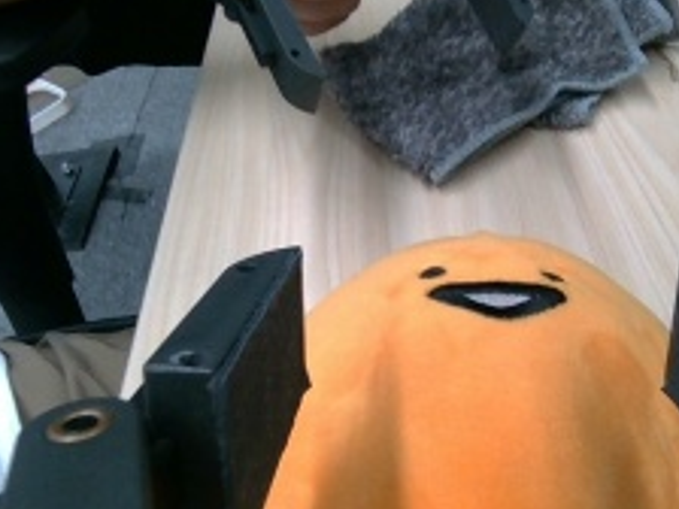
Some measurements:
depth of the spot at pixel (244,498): 0.076 m
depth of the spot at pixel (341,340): 0.135 m
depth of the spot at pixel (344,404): 0.120 m
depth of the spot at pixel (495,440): 0.104 m
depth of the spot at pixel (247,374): 0.077 m
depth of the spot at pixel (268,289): 0.089 m
